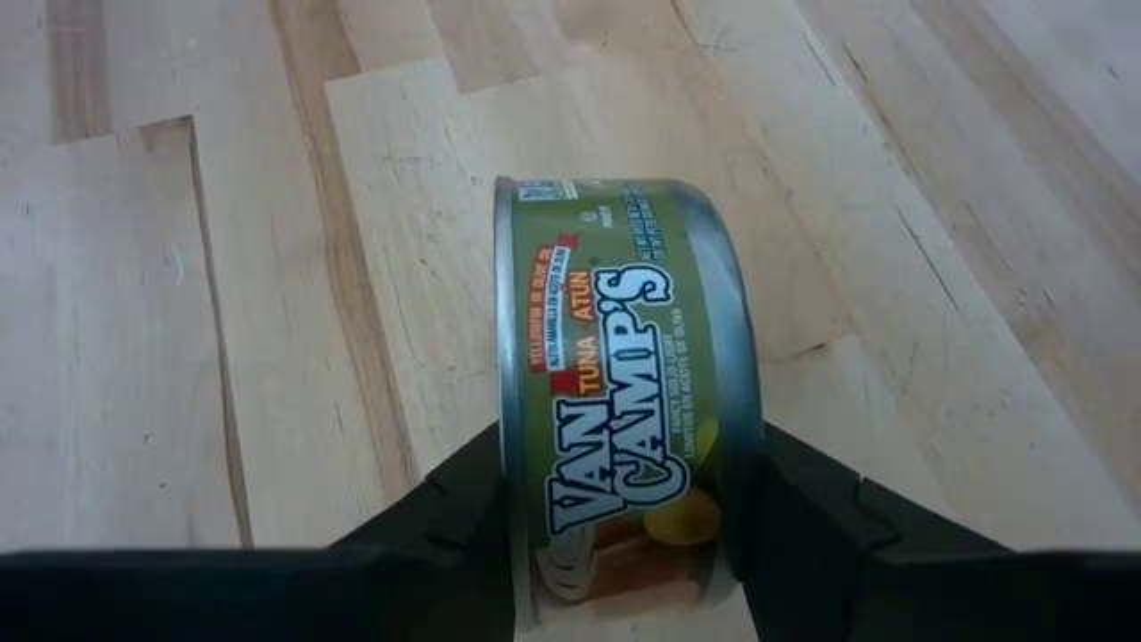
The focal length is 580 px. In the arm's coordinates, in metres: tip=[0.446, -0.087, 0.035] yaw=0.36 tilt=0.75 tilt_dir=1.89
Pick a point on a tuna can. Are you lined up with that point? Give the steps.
Tuna can: pixel (628, 386)
Where the gripper would land, going straight down: (629, 427)
Offset right in the image: about -0.004 m
Offset up in the image: about -0.002 m
Image right, in the arm's axes = (cos(yaw), sin(yaw)) = (cos(0.36), sin(0.36)) = (0.936, 0.352)
Image up, in the arm's axes = (-sin(yaw), cos(yaw)) = (-0.352, 0.936)
Move = offset right * image right + offset up * image up = -0.004 * (0.936, 0.352) + (-0.002) * (-0.352, 0.936) = (-0.003, -0.003) m
Target = tip + move = (0.446, -0.087) + (-0.003, -0.003) = (0.443, -0.090) m
Distance to move = sqrt((-0.003)^2 + (-0.003)^2) = 0.004 m
Lined up (within 0.02 m)? 0.004 < 0.02, so yes
